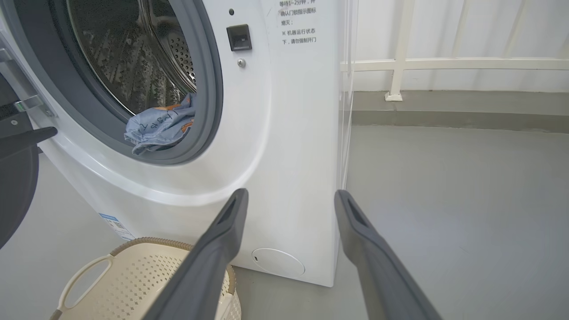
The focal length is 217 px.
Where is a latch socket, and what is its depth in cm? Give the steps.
Location: (238, 37)
Edges: (229, 40), (250, 36)
Size in pixels = sqrt((250 - 229)^2 + (40 - 36)^2) = 21 px
Actual size: about 2.1 cm
Depth = focal length * actual size / size in pixels = 217 * 2.1 / 21 = 21.7 cm
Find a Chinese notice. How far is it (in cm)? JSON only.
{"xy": [299, 26], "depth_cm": 16.8}
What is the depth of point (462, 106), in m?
0.821
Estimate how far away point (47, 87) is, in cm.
32.1
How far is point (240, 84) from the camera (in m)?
0.232
